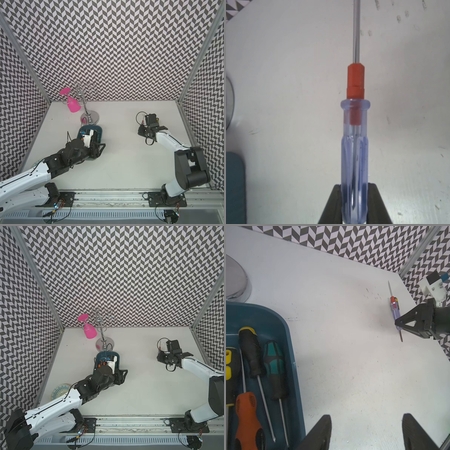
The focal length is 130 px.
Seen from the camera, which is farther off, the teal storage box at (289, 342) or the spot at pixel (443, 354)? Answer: The spot at pixel (443, 354).
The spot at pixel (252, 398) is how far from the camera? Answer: Roughly 21.4cm.
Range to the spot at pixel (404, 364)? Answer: Roughly 38.5cm.
